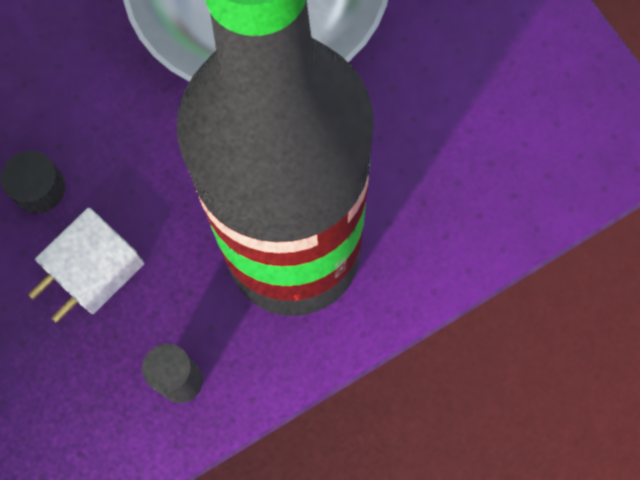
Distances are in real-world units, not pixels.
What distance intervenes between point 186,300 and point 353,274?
0.095m

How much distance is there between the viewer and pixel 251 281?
0.483 meters

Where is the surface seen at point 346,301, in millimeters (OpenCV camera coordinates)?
(15, 34, 544)

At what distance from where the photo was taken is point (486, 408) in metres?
1.265

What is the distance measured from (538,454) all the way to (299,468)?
0.308 metres

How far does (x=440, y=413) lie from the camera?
126.3cm

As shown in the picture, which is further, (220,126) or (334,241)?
(334,241)

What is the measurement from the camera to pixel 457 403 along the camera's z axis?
4.156 feet

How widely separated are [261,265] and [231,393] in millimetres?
119

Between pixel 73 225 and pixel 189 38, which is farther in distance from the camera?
pixel 189 38

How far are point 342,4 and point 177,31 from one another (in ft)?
0.330

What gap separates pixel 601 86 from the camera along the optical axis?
578mm

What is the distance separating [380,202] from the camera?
22.03 inches

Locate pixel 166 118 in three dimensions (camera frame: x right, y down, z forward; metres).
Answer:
(-0.091, -0.072, 0.576)

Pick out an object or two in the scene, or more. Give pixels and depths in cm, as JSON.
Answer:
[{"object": "bottle", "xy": [279, 154], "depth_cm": 33.8}, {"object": "charger", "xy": [87, 263], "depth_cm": 52.5}]

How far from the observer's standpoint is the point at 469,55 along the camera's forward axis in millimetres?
585

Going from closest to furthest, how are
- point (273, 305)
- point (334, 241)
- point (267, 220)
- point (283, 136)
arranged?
point (283, 136) < point (267, 220) < point (334, 241) < point (273, 305)

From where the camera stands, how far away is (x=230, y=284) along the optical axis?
547mm
